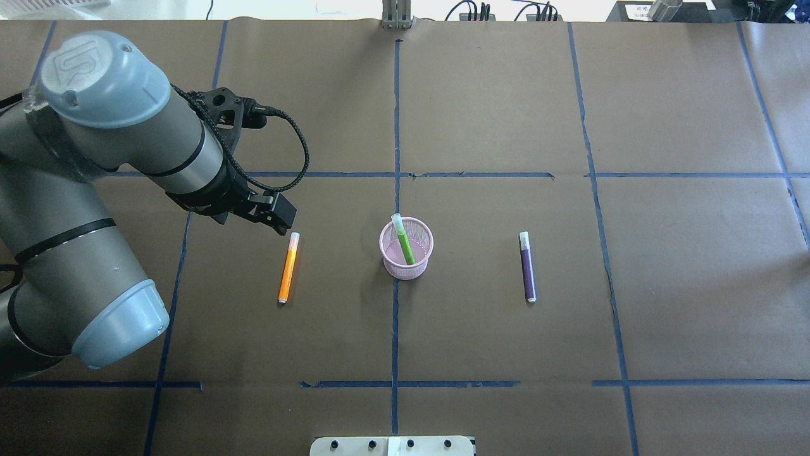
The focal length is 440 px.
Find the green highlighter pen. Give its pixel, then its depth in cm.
(397, 220), 75.2 cm
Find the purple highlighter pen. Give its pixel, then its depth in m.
(528, 271), 0.818 m
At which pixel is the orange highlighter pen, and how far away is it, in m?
(293, 241), 0.841 m
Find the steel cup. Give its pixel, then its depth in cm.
(661, 11), 107.2 cm
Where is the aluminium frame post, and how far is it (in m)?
(396, 14), 0.992 m
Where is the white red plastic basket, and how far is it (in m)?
(9, 9), 1.141 m
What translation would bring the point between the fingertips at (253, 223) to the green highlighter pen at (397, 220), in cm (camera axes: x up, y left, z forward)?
0.6, -20.0, 12.7
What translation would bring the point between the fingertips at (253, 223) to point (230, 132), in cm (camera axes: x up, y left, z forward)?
9.6, -2.6, -14.7
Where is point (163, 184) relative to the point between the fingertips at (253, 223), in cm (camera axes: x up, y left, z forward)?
3.6, 2.1, -19.2
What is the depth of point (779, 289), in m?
0.823
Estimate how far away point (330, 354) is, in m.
0.770
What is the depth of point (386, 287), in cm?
81.8
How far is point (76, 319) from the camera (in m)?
0.350
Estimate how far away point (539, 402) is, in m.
0.749
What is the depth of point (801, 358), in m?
0.783
